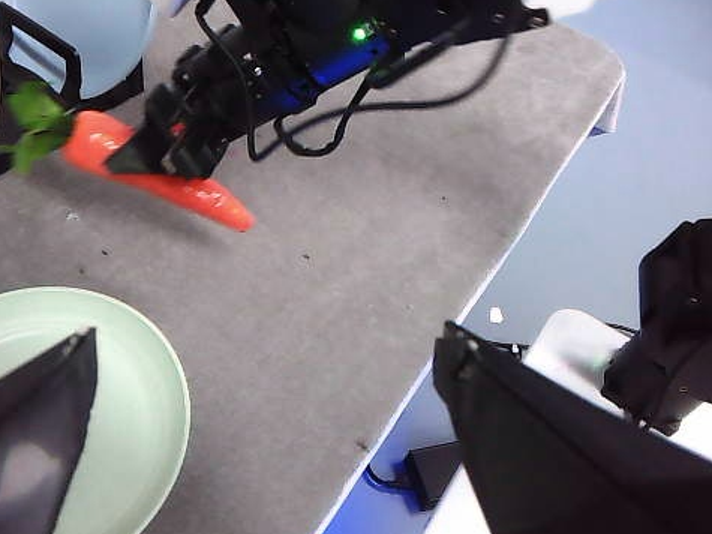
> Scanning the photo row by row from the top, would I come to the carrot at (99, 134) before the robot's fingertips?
Yes.
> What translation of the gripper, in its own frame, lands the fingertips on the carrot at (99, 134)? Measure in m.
The TCP reaches the carrot at (99, 134) after a tool-frame translation of 0.13 meters left, 0.06 meters down and 0.39 meters forward.
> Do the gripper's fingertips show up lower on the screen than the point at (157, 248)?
Yes.
